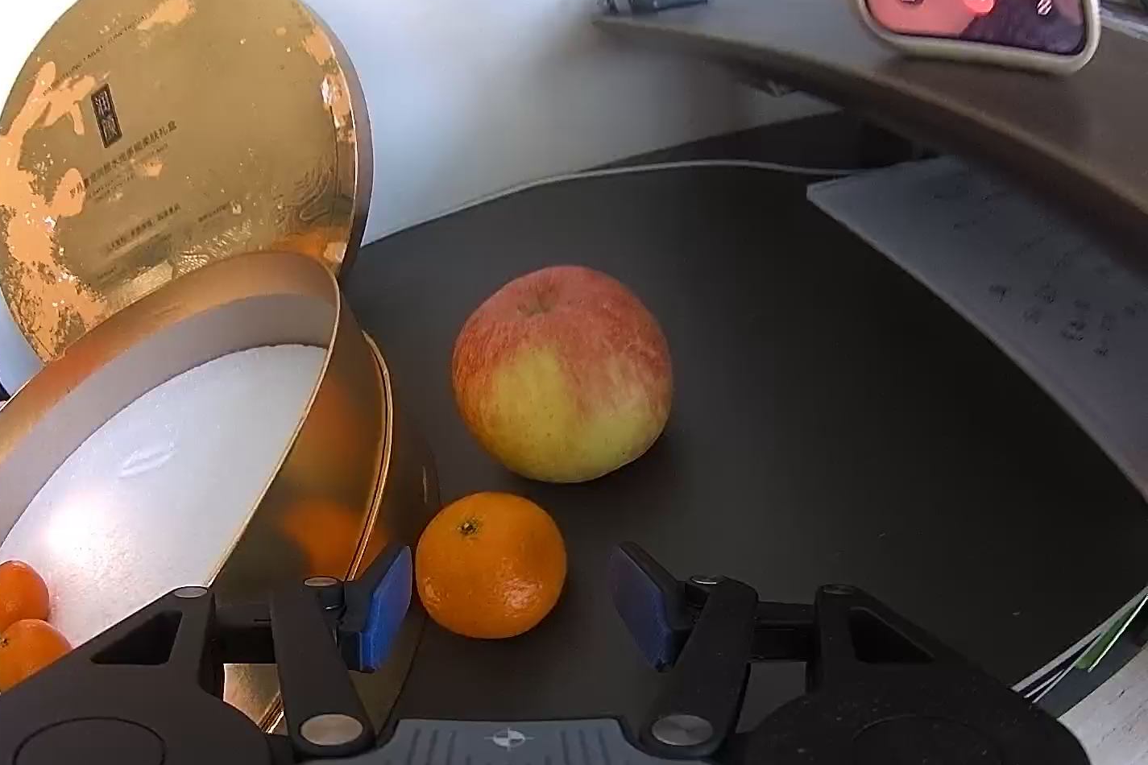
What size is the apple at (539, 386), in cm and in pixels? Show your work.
Real span ~ 7.2 cm
Opposite edges: (466, 423), (659, 327)
Span in the image = sqrt((659 - 466)**2 + (423 - 327)**2) = 216 px
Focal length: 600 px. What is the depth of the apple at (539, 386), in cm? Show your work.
Depth = focal length * real span / span in the image = 600 * 7.2 / 216 = 20.0 cm
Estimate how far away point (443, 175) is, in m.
0.46
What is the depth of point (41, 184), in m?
0.33
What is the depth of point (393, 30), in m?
0.38
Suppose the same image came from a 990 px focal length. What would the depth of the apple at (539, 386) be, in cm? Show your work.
Depth = focal length * real span / span in the image = 990 * 7.2 / 216 = 33.0 cm
